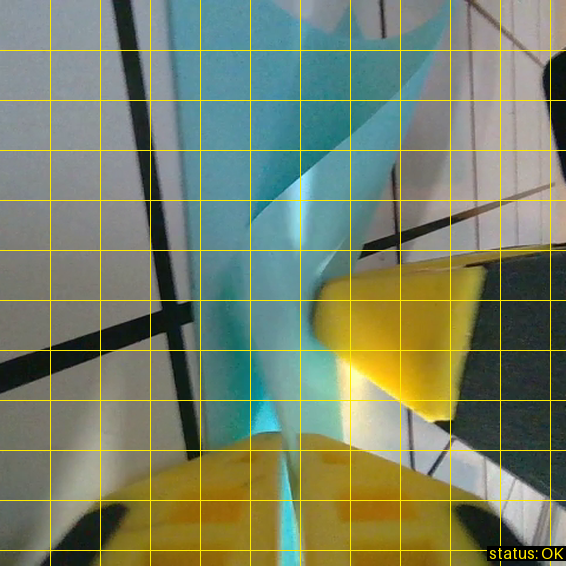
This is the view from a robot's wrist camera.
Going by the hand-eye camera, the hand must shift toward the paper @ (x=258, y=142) up.
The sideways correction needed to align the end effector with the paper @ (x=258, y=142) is 0.6 cm to the left.
